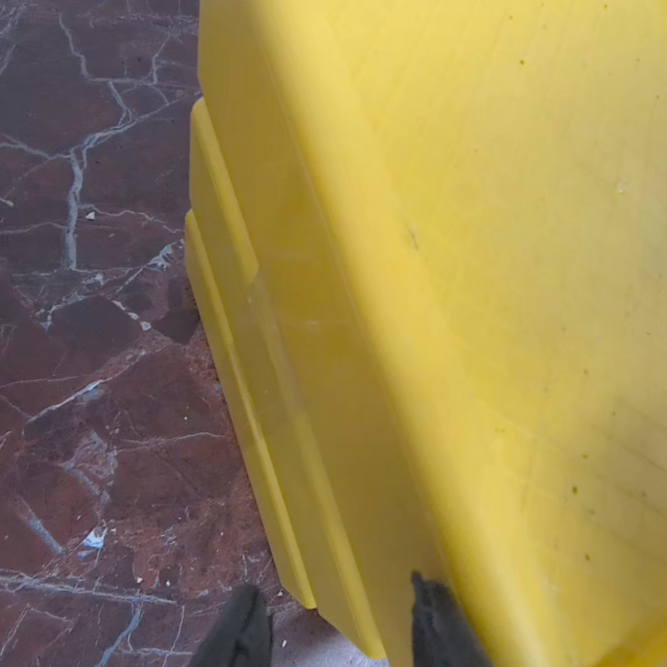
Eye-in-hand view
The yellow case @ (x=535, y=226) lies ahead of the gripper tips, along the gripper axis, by 5.6 centimetres.
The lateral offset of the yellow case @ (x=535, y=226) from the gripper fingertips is 5.1 centimetres right.
